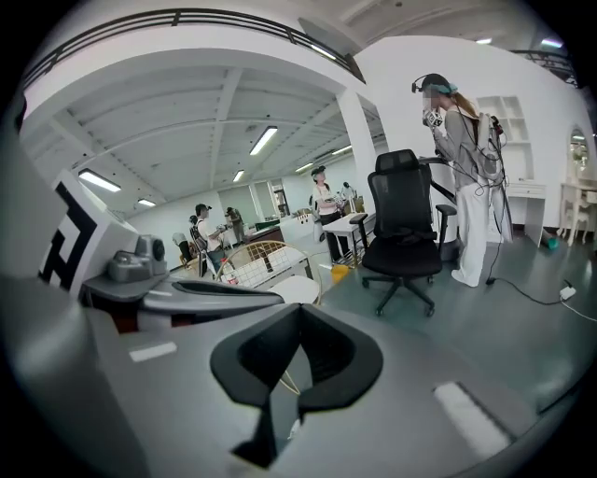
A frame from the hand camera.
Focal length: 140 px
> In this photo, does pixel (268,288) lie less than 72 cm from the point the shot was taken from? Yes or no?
no
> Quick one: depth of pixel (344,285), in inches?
52.4 in
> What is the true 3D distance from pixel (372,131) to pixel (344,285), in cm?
477.7 cm
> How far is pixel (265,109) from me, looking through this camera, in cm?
192.2 cm
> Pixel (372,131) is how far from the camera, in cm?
357.0 cm
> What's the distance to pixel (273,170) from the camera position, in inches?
198.2 in
